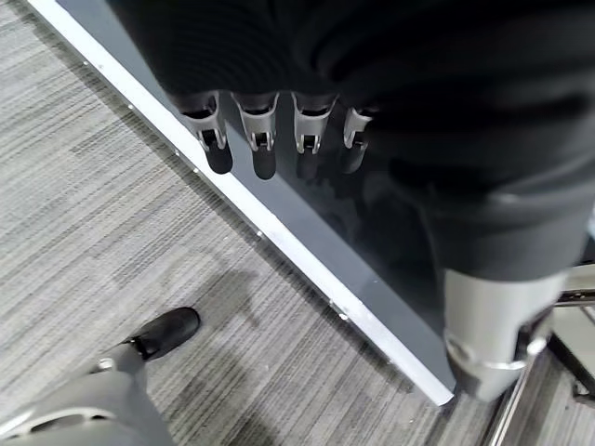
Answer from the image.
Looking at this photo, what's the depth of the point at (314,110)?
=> 121 mm.
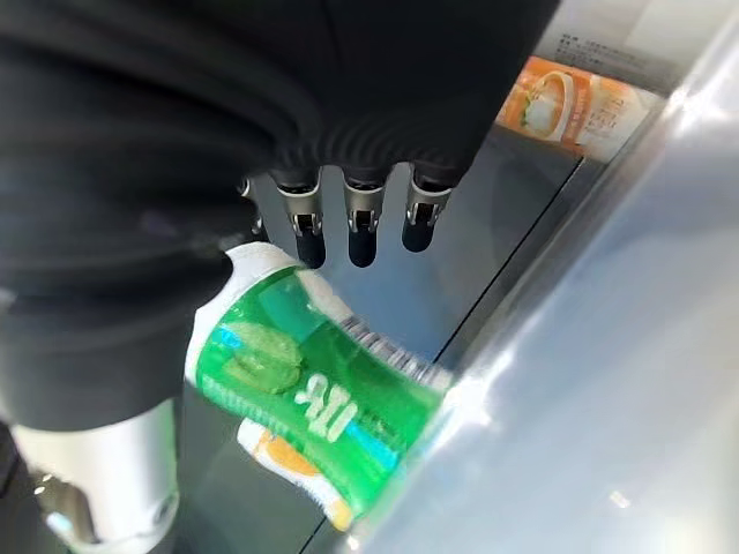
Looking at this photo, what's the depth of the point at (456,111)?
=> 65 mm.
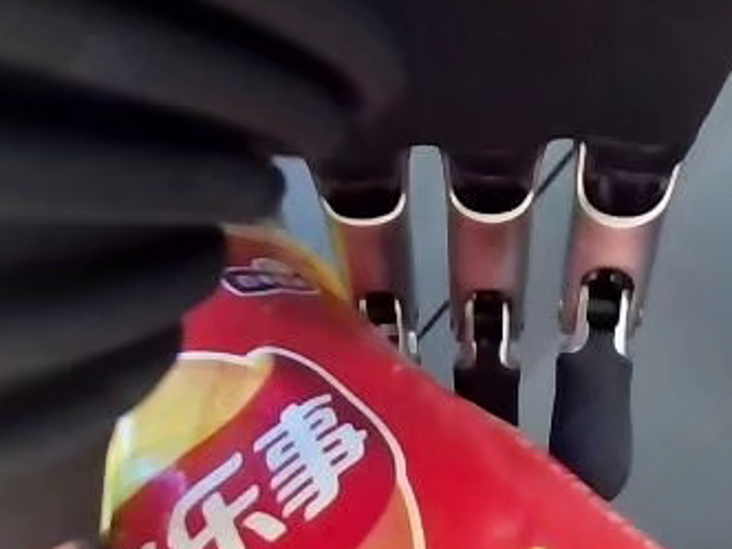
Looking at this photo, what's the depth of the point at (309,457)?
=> 82 mm.
